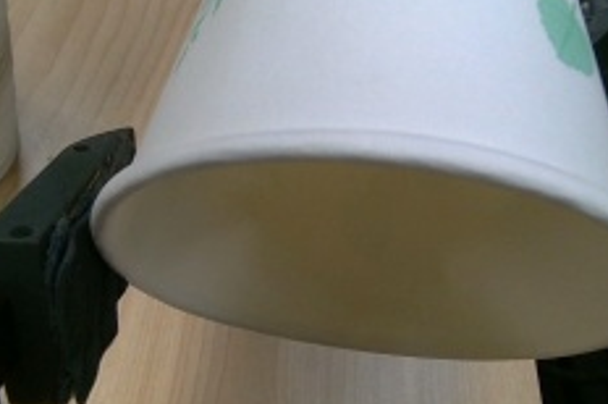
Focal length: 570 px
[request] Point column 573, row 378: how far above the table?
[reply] about 0.0 centimetres
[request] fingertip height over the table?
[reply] about 12.0 centimetres
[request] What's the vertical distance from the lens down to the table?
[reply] about 21.0 centimetres
